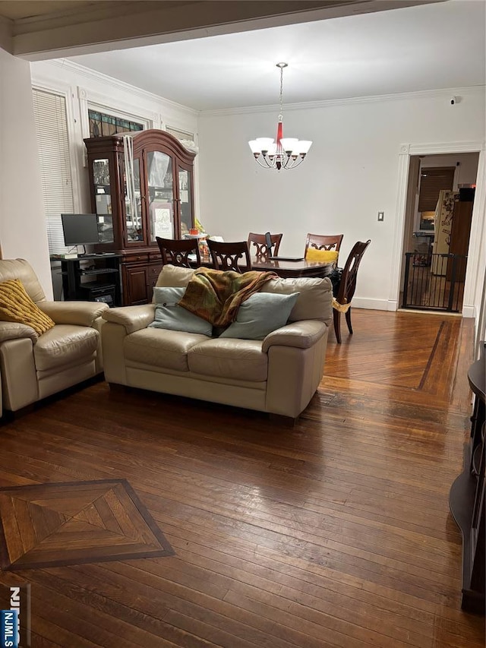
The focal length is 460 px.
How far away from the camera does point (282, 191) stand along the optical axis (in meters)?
6.81

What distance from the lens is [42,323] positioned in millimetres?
3357

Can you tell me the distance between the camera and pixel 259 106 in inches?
262

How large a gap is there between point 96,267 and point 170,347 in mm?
2566

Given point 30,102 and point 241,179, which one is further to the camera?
point 241,179

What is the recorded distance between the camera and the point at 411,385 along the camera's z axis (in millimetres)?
3633

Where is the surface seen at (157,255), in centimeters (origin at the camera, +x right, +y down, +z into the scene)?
(-106, -84, 570)

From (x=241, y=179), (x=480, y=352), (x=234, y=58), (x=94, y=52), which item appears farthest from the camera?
(x=241, y=179)

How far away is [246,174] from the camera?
275 inches

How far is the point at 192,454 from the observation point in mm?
2598

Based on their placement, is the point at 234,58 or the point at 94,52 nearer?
the point at 94,52

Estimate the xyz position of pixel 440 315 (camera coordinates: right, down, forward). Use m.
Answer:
(2.66, -0.11, 6.21)

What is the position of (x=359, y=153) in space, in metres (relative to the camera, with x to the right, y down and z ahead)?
(1.59, -2.32, 6.30)

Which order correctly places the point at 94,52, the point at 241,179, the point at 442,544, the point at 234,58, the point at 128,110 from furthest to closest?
the point at 241,179
the point at 128,110
the point at 234,58
the point at 94,52
the point at 442,544

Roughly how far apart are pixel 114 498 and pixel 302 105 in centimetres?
597

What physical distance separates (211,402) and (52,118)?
11.6 ft

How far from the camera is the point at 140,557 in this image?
1.81 meters

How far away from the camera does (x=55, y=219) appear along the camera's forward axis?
15.9 feet

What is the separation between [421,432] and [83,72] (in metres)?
4.88

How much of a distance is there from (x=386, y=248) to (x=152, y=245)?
318 cm

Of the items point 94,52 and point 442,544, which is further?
point 94,52

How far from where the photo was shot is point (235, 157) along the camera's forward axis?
277 inches

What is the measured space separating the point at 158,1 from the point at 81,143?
2240 mm
